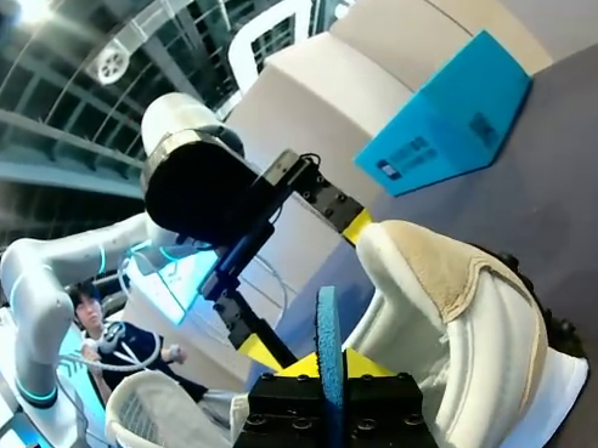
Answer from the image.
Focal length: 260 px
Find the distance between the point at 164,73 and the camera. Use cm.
395 cm.

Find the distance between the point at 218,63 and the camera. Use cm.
486 cm.

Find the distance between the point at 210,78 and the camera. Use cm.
502 cm.

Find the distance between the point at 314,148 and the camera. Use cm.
173 cm.

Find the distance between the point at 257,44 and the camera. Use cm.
493 cm.

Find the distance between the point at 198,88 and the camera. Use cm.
490 cm.

